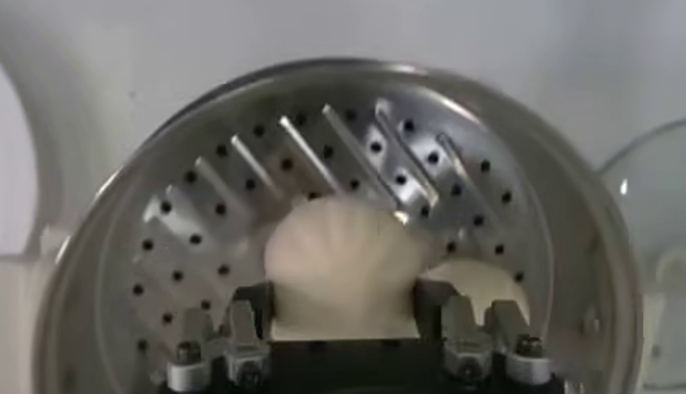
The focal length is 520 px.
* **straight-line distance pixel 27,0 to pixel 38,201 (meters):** 0.153
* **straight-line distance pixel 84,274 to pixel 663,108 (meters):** 0.507
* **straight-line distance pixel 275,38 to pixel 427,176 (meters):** 0.190
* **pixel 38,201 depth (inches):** 15.6
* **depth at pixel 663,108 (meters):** 0.493
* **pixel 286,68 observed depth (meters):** 0.259
